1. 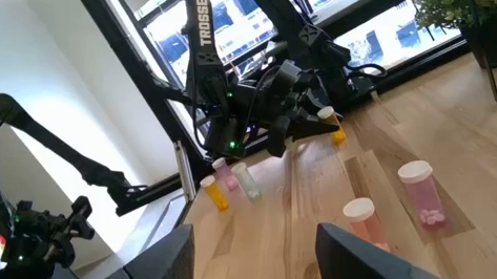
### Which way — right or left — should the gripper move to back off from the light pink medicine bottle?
left

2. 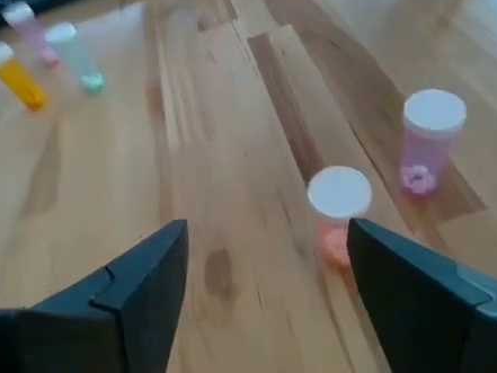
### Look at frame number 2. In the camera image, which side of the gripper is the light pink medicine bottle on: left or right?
right

